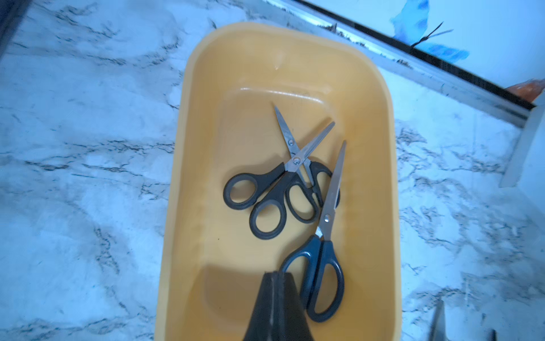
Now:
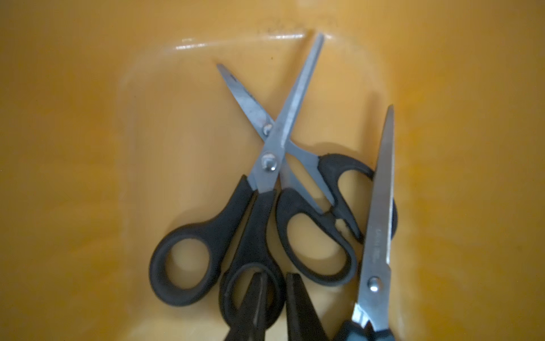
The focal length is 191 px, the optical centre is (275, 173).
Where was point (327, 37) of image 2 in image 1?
[318, 101]
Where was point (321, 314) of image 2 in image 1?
[297, 230]
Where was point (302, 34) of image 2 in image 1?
[308, 97]
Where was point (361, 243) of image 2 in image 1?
[320, 197]
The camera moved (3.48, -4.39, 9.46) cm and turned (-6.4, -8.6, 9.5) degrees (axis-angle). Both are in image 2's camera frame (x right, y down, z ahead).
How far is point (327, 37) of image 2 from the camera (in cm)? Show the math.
In image 1: (318, 101)
Lens distortion: small, but non-square pixels can throw off triangulation
Depth ~ 10.6 cm
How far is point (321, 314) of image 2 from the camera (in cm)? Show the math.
In image 1: (297, 230)
Lens distortion: small, but non-square pixels can throw off triangulation
Depth ~ 10.1 cm
